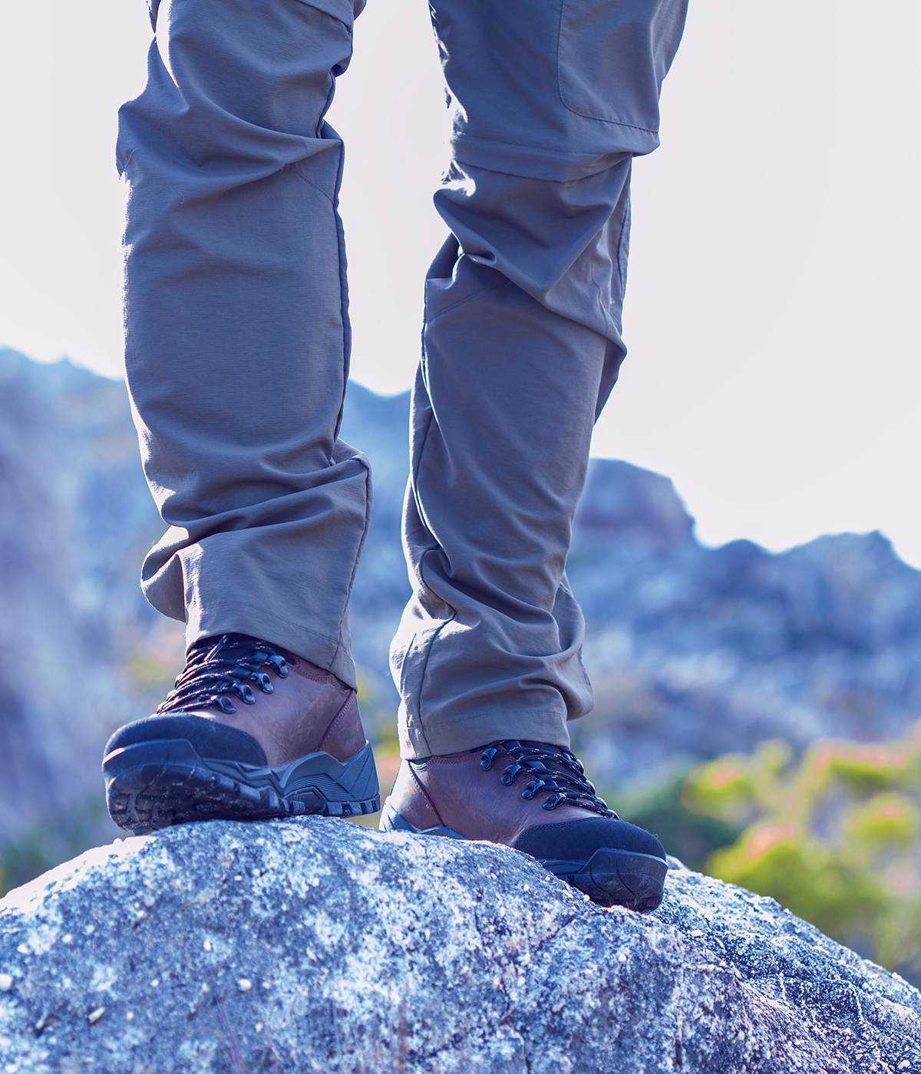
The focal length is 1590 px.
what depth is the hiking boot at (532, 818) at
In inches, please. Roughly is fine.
Roughly 54 in from the viewpoint.
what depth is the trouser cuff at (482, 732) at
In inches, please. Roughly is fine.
Roughly 55 in from the viewpoint.
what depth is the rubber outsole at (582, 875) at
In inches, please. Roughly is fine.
Roughly 52 in from the viewpoint.
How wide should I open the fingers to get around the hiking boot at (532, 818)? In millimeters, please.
97 mm
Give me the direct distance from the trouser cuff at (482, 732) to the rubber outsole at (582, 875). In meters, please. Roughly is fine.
About 0.16 m, straight-line.
